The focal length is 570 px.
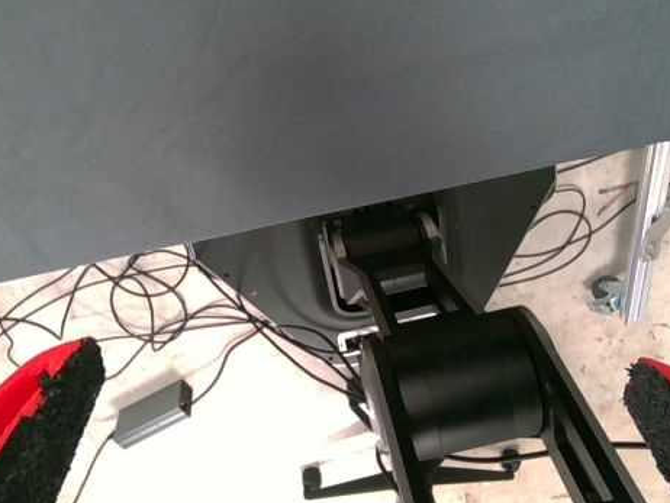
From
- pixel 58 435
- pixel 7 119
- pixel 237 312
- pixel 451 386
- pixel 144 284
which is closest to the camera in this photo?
pixel 58 435

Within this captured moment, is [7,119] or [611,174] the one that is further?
[611,174]

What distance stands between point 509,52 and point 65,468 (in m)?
0.203

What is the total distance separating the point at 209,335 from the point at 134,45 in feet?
3.986

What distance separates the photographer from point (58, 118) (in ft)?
0.666

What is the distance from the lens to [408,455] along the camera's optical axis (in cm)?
45.6

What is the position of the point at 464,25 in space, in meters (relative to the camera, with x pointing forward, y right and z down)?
(0.208, 0.048, -0.084)

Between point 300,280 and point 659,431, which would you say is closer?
point 659,431

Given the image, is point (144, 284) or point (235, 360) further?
point (235, 360)

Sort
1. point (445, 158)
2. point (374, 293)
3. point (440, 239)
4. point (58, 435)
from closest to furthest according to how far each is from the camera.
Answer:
point (58, 435) < point (445, 158) < point (374, 293) < point (440, 239)

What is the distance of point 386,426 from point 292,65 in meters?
0.354

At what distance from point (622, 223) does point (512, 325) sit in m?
0.940

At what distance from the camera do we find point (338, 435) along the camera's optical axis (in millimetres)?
1600

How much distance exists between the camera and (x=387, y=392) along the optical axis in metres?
0.498

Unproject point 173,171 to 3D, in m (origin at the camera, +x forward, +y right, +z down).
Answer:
(0.222, -0.064, -0.032)

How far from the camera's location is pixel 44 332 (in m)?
1.245

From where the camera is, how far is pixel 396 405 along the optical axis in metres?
0.490

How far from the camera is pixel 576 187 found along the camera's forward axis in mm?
1259

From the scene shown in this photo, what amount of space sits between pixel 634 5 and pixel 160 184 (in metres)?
0.196

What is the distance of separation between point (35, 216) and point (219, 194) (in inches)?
2.96

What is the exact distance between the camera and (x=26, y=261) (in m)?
0.234

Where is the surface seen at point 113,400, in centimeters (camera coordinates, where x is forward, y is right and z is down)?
(142.7, -56.6, 38.2)

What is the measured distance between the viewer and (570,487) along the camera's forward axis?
1.602ft
